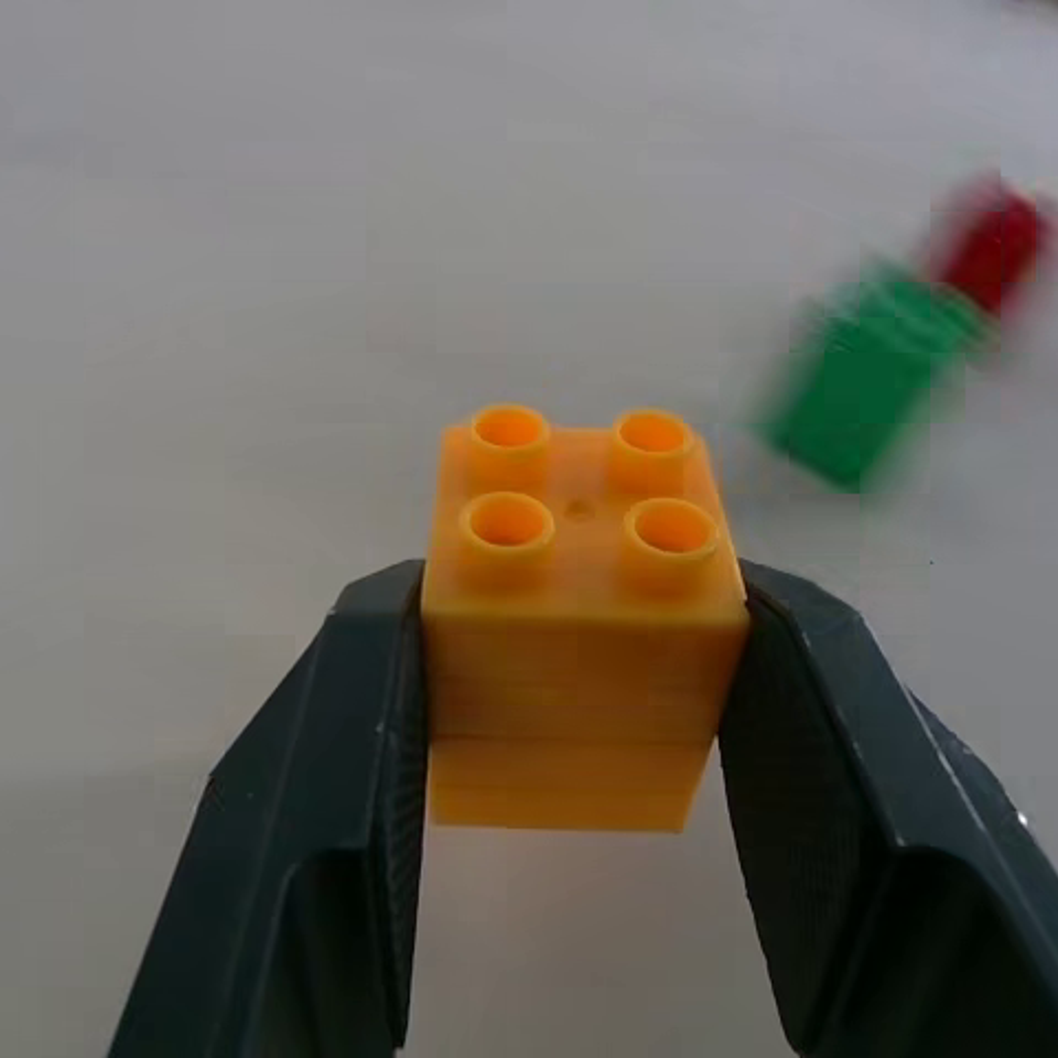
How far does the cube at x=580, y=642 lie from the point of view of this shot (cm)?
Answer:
roughly 8 cm
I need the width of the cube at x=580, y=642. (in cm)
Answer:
roughly 3 cm
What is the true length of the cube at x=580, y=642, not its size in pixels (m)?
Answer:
roughly 0.05 m
